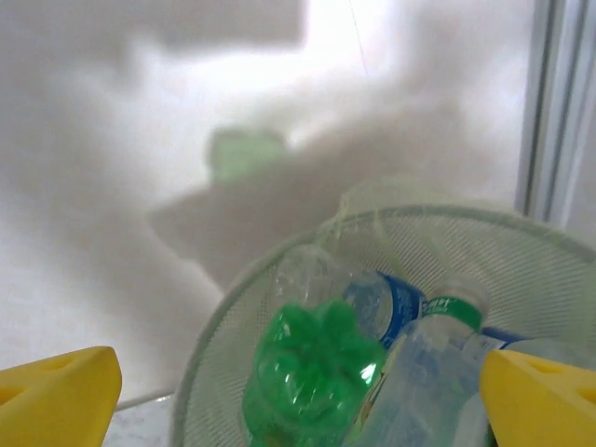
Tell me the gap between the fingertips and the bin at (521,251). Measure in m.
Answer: Around 0.214 metres.
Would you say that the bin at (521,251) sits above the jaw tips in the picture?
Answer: Yes.
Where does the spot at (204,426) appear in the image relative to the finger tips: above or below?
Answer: Below.
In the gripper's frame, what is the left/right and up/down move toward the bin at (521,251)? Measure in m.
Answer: Right: 0.149 metres and down: 0.046 metres.
